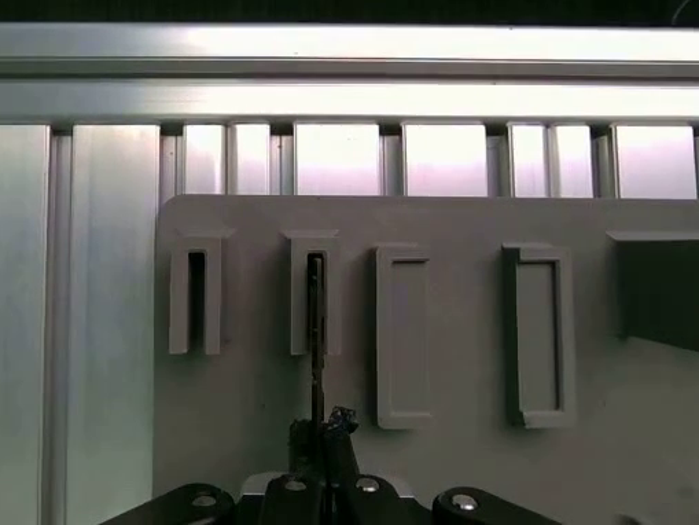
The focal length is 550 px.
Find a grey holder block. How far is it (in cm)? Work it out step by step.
Pixel: (540, 319)
Opposite edges: (536, 245), (543, 428)
Size in pixels = √((543 − 536)² + (428 − 245)²) = 183 px
True size ≈ 5.9 cm
Depth = focal length × true size ÷ size in pixels = 550 × 5.9 ÷ 183 = 17.7 cm
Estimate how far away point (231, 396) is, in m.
0.183
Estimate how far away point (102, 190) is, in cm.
19.1
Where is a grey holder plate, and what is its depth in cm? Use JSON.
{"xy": [521, 347], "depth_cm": 17.8}
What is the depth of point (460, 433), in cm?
18.5
